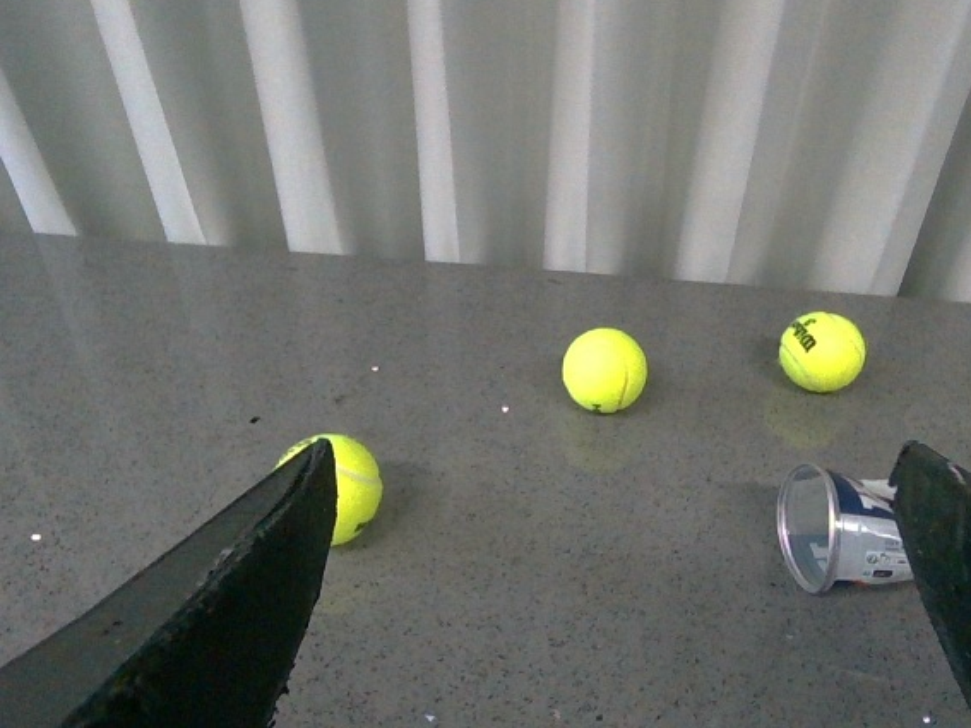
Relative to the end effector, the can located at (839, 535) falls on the right.
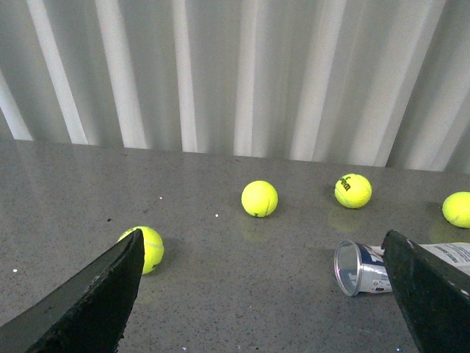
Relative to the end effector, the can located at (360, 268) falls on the right.
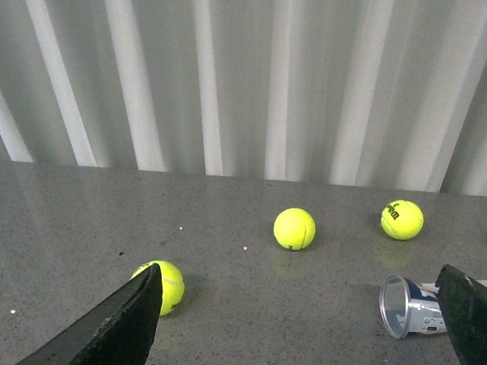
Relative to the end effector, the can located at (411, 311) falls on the right.
